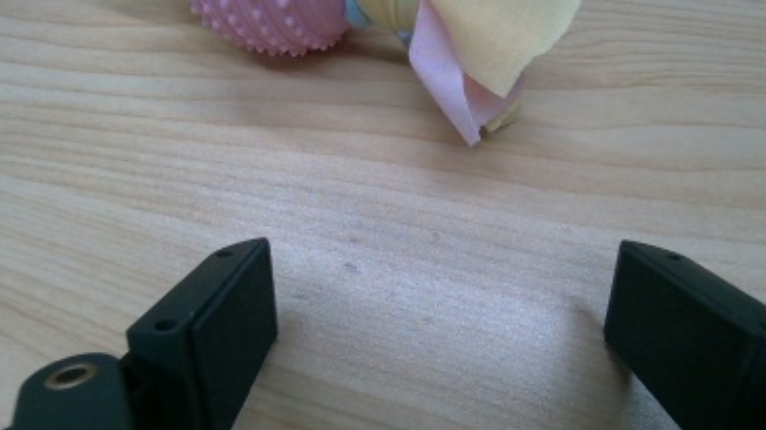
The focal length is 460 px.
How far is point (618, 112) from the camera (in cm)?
13.3
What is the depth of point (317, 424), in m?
0.093
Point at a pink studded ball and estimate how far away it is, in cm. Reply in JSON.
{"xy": [275, 26], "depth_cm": 12.0}
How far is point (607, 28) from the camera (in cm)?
15.1
